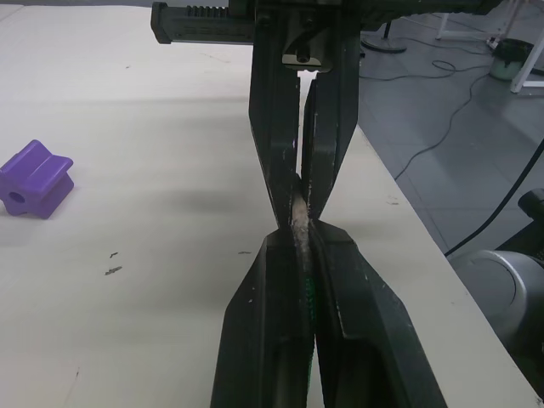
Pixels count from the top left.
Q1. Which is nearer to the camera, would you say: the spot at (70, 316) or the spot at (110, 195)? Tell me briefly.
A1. The spot at (70, 316), I think.

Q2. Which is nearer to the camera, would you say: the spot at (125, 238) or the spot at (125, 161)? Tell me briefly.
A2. The spot at (125, 238), I think.

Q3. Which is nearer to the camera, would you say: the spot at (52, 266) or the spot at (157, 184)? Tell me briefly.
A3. The spot at (52, 266), I think.

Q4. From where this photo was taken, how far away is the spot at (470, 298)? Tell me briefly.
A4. It's about 15.2 centimetres away.

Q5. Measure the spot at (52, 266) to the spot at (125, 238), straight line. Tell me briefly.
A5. 3.4 centimetres or so.

